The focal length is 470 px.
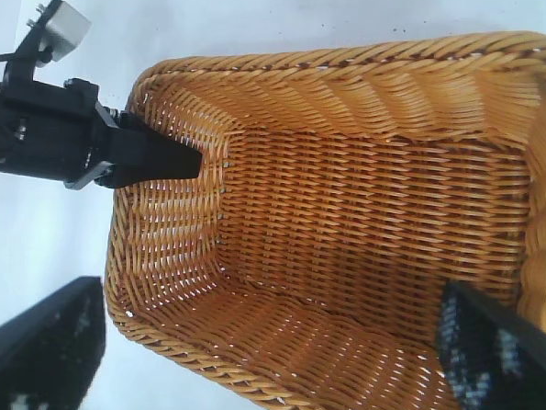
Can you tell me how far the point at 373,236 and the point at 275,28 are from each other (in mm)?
175

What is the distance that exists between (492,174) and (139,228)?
0.752ft

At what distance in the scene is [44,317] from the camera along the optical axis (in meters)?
0.095

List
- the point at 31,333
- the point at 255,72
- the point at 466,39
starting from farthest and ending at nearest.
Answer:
the point at 255,72 → the point at 466,39 → the point at 31,333

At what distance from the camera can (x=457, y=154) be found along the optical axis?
0.272 m

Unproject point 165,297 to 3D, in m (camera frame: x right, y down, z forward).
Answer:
(-0.076, 0.065, 0.337)

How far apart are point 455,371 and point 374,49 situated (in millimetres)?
158

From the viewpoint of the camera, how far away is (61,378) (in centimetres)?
10.0

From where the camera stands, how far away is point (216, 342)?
28.6 cm

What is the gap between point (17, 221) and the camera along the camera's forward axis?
567 mm

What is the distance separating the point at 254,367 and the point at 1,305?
44.8 centimetres

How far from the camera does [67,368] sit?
102mm

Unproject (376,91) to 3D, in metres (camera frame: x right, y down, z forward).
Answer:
(0.054, -0.059, 0.244)

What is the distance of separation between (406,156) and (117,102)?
0.997ft

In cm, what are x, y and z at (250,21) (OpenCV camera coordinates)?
(-1.7, -14.6, 37.1)

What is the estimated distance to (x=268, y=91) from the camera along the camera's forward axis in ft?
0.911

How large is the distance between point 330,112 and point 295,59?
5.0 centimetres

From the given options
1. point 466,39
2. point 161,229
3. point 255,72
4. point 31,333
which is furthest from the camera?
point 161,229

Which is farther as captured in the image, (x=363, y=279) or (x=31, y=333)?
(x=363, y=279)

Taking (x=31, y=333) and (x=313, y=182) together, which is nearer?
(x=31, y=333)

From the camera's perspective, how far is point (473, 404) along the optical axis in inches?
4.19

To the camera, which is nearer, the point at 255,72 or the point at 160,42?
the point at 255,72

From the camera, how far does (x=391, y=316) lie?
0.289 metres
